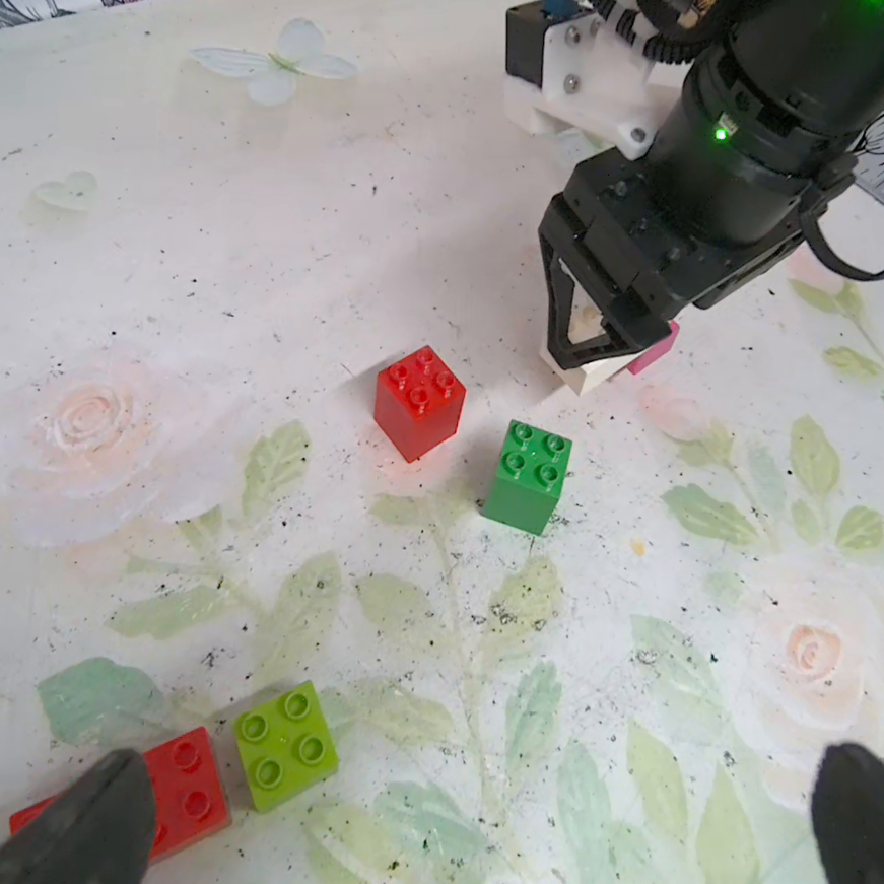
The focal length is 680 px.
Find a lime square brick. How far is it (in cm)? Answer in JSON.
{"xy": [286, 746], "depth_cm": 24.9}
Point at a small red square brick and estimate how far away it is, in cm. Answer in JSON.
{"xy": [422, 395], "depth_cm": 32.3}
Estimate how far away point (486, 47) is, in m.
0.58
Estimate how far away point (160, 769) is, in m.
0.24
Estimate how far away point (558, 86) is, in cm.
29.5
